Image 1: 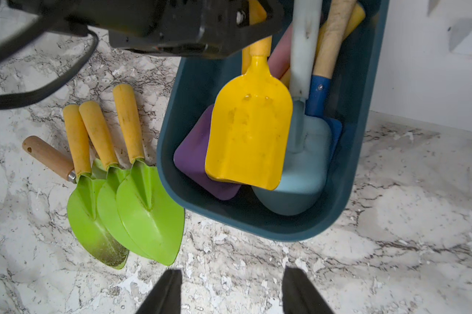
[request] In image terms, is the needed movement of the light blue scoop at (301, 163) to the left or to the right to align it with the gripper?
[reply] left
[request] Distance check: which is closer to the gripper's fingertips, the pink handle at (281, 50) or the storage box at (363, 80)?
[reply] the storage box
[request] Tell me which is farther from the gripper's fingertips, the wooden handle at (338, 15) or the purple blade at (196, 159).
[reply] the wooden handle
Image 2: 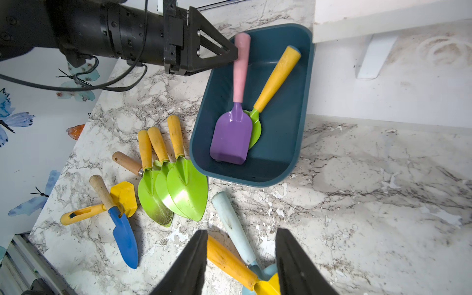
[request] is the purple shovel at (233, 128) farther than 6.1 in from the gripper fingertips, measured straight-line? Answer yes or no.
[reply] yes
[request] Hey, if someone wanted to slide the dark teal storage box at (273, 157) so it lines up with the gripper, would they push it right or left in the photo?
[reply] left
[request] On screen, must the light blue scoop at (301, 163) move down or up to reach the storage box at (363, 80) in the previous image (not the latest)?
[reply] up
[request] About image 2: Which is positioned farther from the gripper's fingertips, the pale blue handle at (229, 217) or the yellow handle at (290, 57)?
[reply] the yellow handle
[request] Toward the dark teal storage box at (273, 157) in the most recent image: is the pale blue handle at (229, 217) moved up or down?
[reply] up
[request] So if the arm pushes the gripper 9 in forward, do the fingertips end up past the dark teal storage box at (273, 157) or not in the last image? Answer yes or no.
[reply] yes
